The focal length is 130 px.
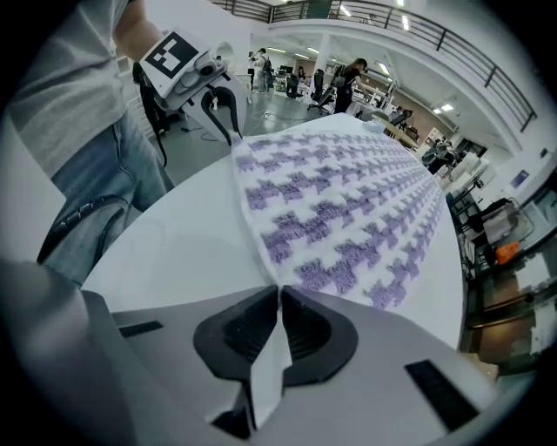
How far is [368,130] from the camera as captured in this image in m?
0.42
